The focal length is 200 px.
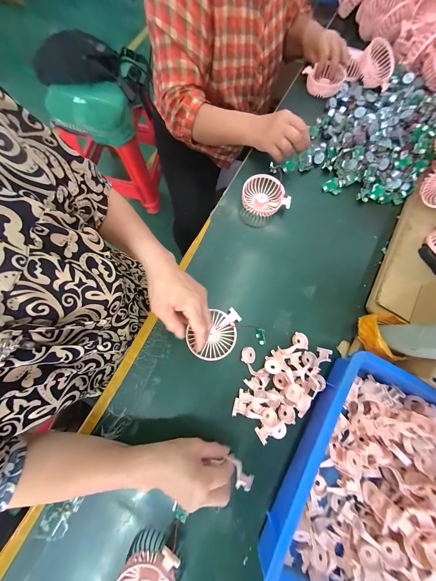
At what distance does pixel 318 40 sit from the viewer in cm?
49.8

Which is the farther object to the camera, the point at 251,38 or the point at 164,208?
the point at 164,208

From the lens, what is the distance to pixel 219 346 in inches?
15.06

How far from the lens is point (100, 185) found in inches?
11.54

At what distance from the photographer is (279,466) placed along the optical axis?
13.94 inches

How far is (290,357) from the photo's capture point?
0.38 m

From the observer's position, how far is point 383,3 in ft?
1.71

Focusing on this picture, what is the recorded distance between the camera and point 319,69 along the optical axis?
1.748 feet

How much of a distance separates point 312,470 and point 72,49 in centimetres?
129.1

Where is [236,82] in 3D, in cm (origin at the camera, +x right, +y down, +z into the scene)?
(4.8, -55.6, 54.3)

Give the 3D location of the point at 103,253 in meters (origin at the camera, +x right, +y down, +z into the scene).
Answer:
(-0.158, -0.050, 0.280)

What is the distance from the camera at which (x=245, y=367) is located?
383 mm

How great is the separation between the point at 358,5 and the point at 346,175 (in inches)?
21.37

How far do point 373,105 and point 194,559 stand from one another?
100.5 cm

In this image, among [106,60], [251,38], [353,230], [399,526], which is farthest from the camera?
[106,60]

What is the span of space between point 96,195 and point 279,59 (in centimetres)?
69.4

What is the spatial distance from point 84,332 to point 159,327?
135 millimetres

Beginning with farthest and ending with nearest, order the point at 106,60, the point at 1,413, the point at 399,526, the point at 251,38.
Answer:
the point at 106,60
the point at 251,38
the point at 399,526
the point at 1,413

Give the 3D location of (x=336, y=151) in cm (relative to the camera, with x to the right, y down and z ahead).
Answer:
(27.8, -32.4, 47.6)

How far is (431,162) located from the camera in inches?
18.12

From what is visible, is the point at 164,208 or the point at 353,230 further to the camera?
the point at 164,208

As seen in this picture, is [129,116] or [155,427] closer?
[155,427]

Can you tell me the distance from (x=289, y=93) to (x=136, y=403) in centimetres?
84.6
